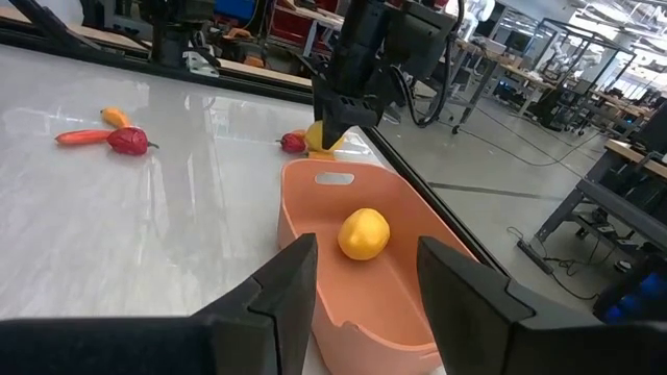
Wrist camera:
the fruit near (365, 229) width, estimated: 5.3cm
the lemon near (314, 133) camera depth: 51.1cm
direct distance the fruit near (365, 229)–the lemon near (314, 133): 22.5cm
